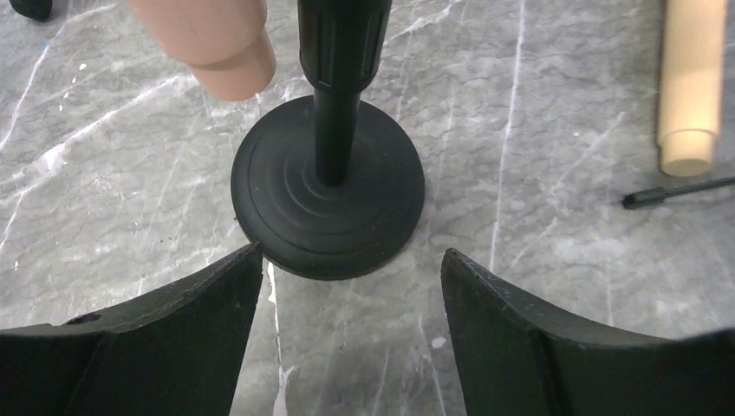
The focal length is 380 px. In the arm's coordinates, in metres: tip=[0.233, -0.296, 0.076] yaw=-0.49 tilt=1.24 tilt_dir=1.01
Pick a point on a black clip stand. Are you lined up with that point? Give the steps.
Black clip stand: pixel (328, 173)
Where the gripper would land if lowered straight down: (336, 277)
Error right in the picture ≈ -0.008 m
Error up in the picture ≈ 0.048 m
Picture right, in the arm's axes = (cos(yaw), sin(yaw)) = (cos(-0.49), sin(-0.49)) = (0.882, -0.471)
Picture up, in the arm's axes = (-sin(yaw), cos(yaw)) = (0.471, 0.882)
Move = error right · picture right + error up · picture up = -0.008 · (0.882, -0.471) + 0.048 · (0.471, 0.882) = (0.016, 0.046) m
New position = tip + move = (0.233, -0.296) + (0.016, 0.046) = (0.249, -0.250) m
Distance to move = √(0.016² + 0.046²) = 0.049 m
Lined up (within 0.02 m)? 0.049 ≥ 0.02, so no
